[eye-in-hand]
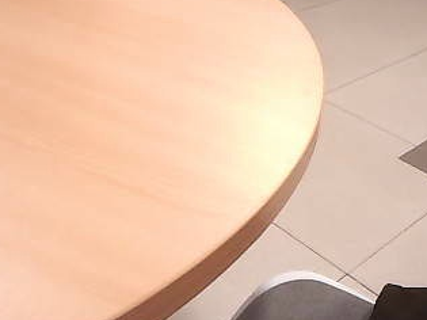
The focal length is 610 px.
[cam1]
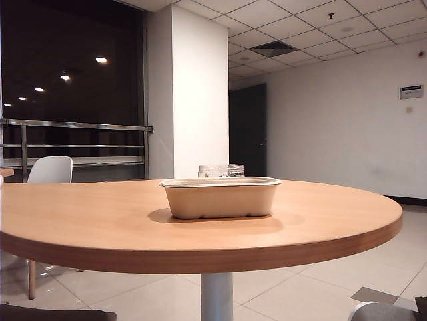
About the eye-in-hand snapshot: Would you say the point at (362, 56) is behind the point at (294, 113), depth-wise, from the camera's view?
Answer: yes
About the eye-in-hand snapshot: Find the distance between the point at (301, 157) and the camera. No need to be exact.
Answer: About 0.4 m from the camera.
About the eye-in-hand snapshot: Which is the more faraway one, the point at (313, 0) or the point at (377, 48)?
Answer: It's the point at (313, 0).
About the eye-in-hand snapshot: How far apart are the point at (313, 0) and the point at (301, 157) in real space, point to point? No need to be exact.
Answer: Close to 2.5 m.
